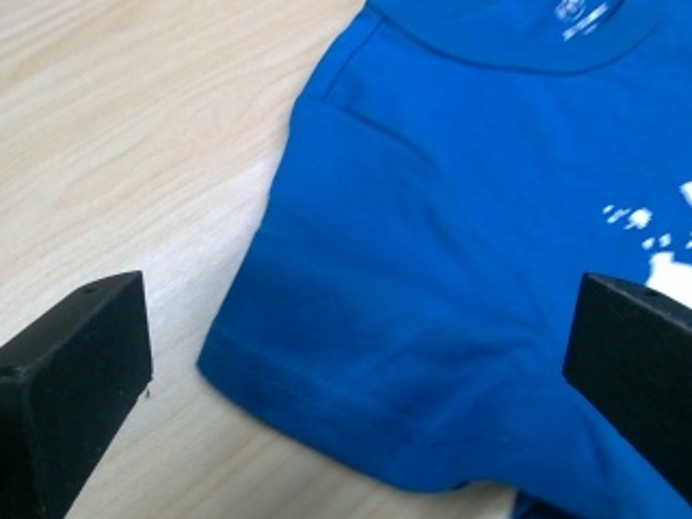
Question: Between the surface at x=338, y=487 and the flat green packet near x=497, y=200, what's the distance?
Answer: Flat green packet not visible.

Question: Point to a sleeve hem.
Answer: x=331, y=405

